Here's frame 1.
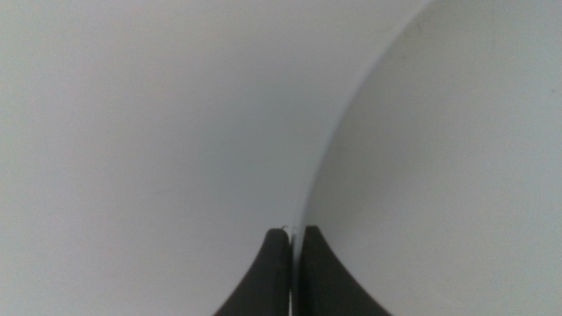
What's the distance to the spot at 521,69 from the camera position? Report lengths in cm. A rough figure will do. 13
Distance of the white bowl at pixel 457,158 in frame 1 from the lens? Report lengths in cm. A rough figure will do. 14
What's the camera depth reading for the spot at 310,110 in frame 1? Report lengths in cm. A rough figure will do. 22
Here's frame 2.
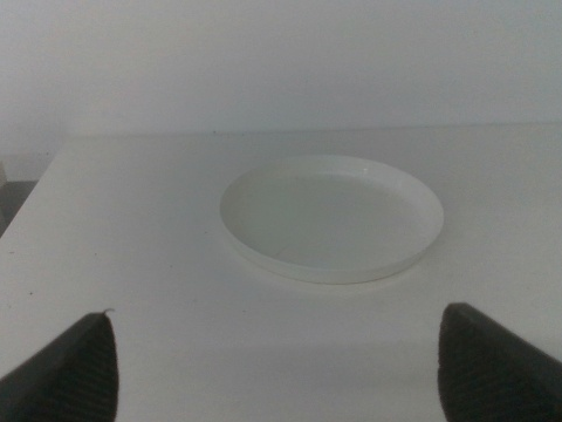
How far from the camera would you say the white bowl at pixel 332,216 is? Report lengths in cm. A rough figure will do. 46
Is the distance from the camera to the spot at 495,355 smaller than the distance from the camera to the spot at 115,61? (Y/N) Y.
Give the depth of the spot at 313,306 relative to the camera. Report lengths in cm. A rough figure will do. 37
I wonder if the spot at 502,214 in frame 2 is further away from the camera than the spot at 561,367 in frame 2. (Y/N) Y.
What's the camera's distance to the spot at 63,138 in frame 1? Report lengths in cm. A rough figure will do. 20
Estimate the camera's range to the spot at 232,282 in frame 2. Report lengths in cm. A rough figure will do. 39
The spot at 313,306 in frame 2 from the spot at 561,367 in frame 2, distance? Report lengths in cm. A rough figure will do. 28
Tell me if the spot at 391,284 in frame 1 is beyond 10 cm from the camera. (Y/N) Y.
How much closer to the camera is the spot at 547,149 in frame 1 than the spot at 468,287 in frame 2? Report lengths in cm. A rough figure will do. 24
